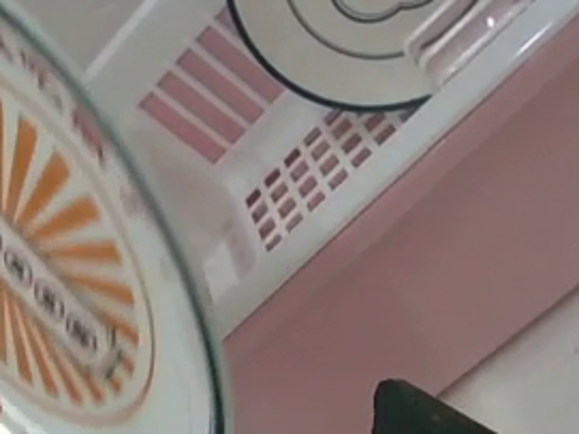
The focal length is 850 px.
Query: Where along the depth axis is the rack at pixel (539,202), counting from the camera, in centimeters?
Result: Roughly 35.2 cm.
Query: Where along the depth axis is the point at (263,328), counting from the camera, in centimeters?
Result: Roughly 33.0 cm.
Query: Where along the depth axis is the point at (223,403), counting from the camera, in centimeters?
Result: Roughly 19.0 cm.
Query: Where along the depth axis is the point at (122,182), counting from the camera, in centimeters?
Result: Roughly 18.2 cm.
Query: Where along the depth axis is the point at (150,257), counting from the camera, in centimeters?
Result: Roughly 18.9 cm.
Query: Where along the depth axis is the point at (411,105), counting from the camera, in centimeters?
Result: Roughly 50.0 cm.
